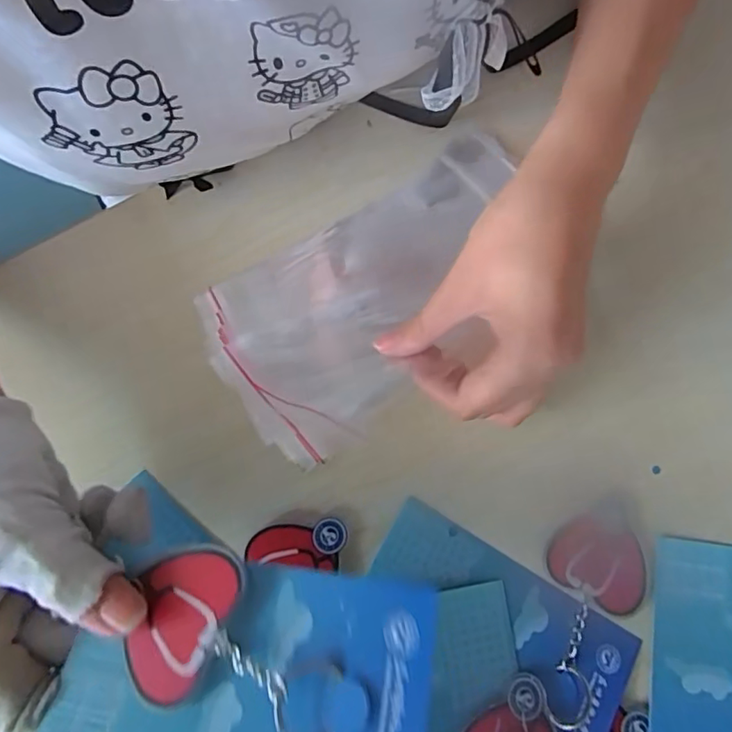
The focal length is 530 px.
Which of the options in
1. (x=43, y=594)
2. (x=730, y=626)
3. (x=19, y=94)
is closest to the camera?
(x=19, y=94)

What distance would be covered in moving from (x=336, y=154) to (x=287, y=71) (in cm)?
9.3

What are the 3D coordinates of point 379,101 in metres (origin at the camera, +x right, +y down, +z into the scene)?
(0.008, -0.157, 0.302)

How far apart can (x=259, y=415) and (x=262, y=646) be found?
0.117m

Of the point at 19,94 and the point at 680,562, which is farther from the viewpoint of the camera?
the point at 680,562

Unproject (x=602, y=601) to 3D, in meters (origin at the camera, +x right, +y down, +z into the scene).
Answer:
(0.119, 0.116, 0.272)

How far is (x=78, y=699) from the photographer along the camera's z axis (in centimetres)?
21.5

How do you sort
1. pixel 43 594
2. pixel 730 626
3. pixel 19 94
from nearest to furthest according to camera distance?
pixel 19 94, pixel 43 594, pixel 730 626

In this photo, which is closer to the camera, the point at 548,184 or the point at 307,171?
the point at 548,184

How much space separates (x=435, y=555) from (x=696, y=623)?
13.3 cm

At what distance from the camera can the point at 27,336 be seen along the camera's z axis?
0.310 m

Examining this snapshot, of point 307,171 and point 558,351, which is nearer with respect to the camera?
point 558,351

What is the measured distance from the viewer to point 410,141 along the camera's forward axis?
11.83 inches

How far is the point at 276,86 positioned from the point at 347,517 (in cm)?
21.1

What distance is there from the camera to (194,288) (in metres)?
0.307

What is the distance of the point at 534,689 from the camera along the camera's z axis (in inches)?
10.46

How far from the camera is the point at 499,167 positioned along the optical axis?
29.1 cm

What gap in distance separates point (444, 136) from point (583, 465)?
0.199 meters

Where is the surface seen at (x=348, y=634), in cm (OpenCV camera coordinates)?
(-0.5, 9.4, 20.3)

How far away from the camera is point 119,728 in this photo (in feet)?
0.681

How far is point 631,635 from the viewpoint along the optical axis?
272 millimetres

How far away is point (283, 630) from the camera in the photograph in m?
0.208

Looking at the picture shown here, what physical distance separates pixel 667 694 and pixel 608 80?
290 mm
